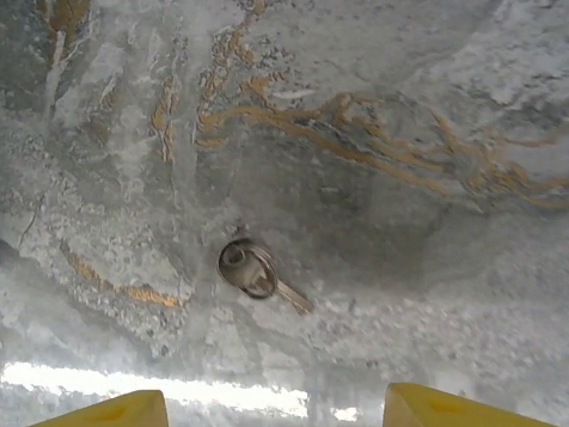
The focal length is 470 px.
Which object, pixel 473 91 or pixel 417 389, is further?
pixel 473 91

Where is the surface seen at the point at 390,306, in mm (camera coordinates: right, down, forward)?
(29, 25, 127)

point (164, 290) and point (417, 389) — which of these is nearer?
point (417, 389)

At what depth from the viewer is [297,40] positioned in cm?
11.9

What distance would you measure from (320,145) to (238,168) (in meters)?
0.022

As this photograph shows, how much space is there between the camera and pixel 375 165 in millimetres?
122

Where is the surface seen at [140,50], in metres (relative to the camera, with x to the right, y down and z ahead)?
(-0.038, -0.042, 0.122)

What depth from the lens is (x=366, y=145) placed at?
4.78 inches

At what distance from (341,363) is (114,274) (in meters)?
0.069

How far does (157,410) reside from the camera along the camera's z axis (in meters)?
0.085

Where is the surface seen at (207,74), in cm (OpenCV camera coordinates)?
(-2.0, -3.6, 12.2)

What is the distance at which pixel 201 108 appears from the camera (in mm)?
123

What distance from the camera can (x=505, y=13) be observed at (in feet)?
0.378

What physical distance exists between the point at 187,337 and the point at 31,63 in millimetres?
86

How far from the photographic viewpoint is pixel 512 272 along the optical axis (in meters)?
0.124

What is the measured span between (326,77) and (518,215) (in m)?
0.061

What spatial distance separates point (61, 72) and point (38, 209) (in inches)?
1.52

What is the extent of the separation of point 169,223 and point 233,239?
18 millimetres

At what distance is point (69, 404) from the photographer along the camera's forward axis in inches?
5.44

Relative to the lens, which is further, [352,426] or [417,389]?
[352,426]

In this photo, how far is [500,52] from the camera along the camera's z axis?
116 mm
